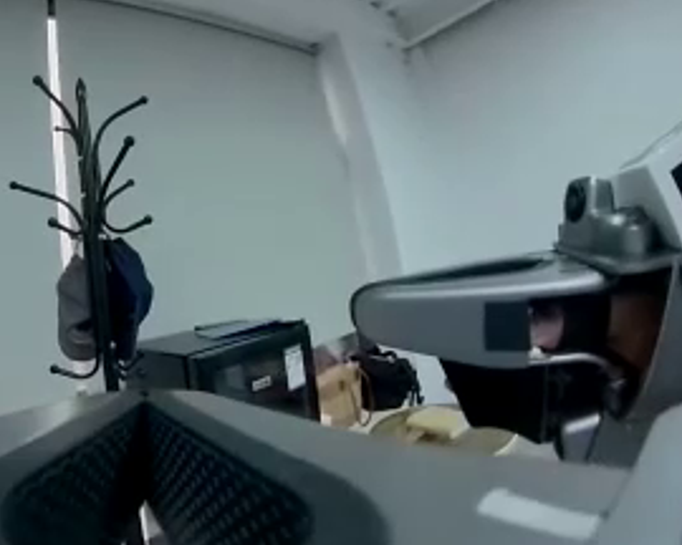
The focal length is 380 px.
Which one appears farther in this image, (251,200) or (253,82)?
(253,82)

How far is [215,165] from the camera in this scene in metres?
1.624

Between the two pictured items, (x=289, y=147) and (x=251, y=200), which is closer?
(x=251, y=200)

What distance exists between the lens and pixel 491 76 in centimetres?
288.5

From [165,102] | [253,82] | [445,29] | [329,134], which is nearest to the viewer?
[165,102]

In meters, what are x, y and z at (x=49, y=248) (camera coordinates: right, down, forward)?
(-0.947, -0.055, 1.019)

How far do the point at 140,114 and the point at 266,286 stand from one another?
0.964m

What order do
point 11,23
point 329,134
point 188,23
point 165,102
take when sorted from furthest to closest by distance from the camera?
point 329,134 → point 188,23 → point 165,102 → point 11,23

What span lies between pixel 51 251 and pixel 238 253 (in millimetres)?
819

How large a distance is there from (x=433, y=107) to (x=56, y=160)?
2.888 metres

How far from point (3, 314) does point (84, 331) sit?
491 millimetres

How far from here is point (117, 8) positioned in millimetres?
1278

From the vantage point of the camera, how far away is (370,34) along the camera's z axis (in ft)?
8.647

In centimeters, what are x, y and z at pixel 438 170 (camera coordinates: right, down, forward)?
(76.3, -74.7, 307.7)

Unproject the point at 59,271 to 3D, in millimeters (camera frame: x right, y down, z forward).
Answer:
(-915, 24, 1045)

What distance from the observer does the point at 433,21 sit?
282.1 cm

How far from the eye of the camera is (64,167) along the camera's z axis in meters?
1.065

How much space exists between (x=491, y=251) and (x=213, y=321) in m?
2.294

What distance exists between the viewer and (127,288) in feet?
2.401

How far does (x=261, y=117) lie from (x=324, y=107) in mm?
625

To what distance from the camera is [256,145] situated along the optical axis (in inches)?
72.74

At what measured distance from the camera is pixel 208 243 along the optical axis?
5.070ft

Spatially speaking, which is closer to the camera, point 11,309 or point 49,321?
point 11,309
